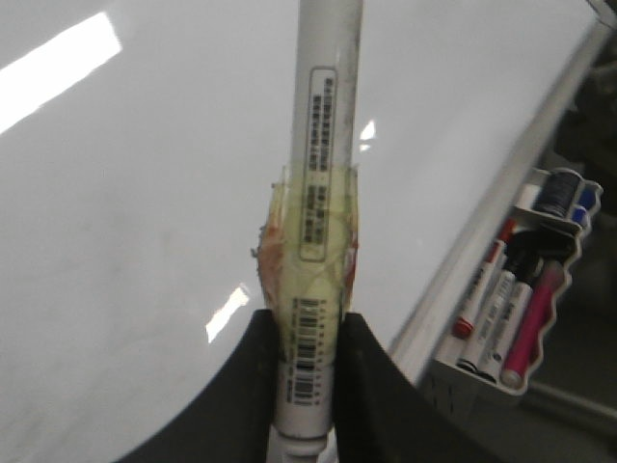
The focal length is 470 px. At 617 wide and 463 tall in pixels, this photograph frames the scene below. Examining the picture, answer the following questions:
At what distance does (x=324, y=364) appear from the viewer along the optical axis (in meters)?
0.102

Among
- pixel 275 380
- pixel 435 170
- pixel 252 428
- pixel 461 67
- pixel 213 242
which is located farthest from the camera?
pixel 461 67

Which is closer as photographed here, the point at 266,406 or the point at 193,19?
the point at 266,406

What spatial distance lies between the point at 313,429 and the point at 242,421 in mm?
38

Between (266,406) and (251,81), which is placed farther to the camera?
(251,81)

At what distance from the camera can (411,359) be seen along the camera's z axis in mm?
210

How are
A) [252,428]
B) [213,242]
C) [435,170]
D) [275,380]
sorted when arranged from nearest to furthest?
[252,428] < [275,380] < [213,242] < [435,170]

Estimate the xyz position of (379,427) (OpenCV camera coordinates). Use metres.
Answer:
(0.010, 0.031, 0.069)

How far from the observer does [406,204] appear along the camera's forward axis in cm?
24.6

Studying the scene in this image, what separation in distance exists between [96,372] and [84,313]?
2.0cm

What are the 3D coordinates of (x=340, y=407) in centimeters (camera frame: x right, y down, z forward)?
(0.7, 4.0, 9.9)

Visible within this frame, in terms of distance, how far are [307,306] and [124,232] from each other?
0.346 ft

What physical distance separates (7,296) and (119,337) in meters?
0.037

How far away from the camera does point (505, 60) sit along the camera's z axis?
35.5 centimetres

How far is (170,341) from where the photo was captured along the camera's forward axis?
17.4 centimetres

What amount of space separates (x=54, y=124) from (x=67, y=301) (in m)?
0.065

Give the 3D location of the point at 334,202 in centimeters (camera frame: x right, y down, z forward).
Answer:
(0.5, -0.2, 9.9)

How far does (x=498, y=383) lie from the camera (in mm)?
347

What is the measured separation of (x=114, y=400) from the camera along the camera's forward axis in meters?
0.159

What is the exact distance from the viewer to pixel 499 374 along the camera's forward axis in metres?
0.355

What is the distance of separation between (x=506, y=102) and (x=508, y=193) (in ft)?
0.267

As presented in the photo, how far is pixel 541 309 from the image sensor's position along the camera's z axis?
0.392 m

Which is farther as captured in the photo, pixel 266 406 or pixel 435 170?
pixel 435 170
